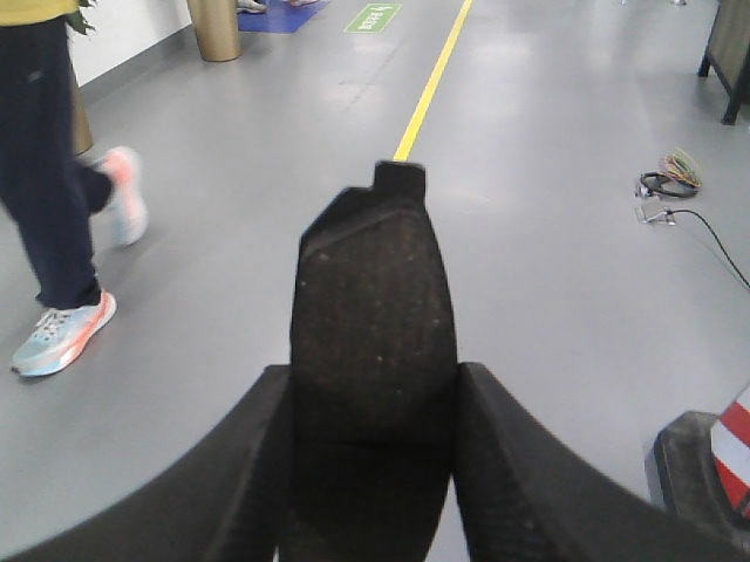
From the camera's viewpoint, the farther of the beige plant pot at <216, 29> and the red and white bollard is the beige plant pot.
